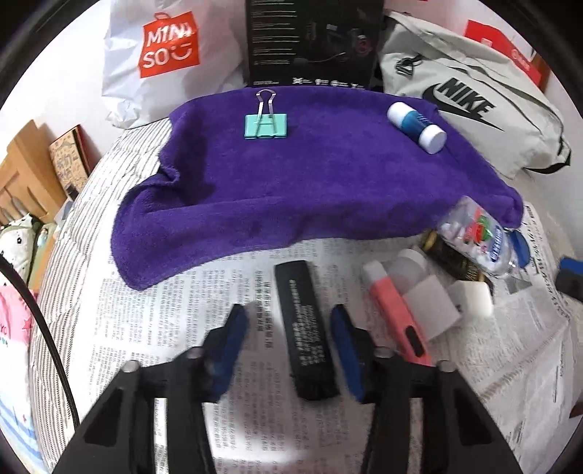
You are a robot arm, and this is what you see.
Input: How far is the white charger from where the picture was taken?
Output: I'd say 9.9 cm.
Input: Can you estimate how wide the black rectangular bar actually is?
Output: About 2.1 cm, judging by the image.
Input: The pink marker vs the white-capped blue tube, which is nearer the lens?
Output: The closer one is the pink marker.
Input: What's the distance between the purple fleecy towel at (310,175) and the white-capped blue tube at (417,126)?
Output: About 15.7 cm apart.
